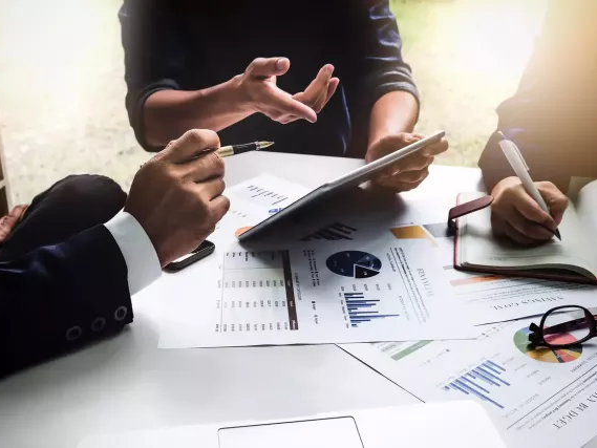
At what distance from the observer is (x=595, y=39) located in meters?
1.25

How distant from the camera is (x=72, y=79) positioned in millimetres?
2715

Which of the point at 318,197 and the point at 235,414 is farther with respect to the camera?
the point at 318,197

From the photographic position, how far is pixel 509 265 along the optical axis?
2.59ft

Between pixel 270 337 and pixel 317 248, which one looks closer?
pixel 270 337

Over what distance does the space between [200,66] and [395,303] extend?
888 millimetres

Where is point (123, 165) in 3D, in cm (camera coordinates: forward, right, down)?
(240, -69, -23)

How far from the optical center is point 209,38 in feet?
4.53

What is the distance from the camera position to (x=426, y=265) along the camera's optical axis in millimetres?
806

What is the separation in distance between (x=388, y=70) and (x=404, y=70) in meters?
0.03

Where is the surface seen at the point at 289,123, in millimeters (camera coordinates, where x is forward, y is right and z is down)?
(1413, -22, -233)

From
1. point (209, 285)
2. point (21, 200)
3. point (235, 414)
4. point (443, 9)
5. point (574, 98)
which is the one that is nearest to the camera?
point (235, 414)

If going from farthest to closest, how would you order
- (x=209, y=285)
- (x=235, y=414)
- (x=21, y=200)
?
(x=21, y=200), (x=209, y=285), (x=235, y=414)

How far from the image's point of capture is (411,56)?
8.73ft

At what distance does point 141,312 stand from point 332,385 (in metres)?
0.24

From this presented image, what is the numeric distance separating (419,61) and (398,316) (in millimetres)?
2192

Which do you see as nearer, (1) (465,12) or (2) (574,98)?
(2) (574,98)

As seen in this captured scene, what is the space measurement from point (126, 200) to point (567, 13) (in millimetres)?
1021

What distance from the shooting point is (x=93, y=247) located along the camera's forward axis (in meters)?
0.65

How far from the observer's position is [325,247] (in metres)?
0.84

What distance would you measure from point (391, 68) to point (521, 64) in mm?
1587

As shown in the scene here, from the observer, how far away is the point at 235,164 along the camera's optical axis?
112 centimetres

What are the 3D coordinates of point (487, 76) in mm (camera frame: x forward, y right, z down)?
(2701, 833, -653)
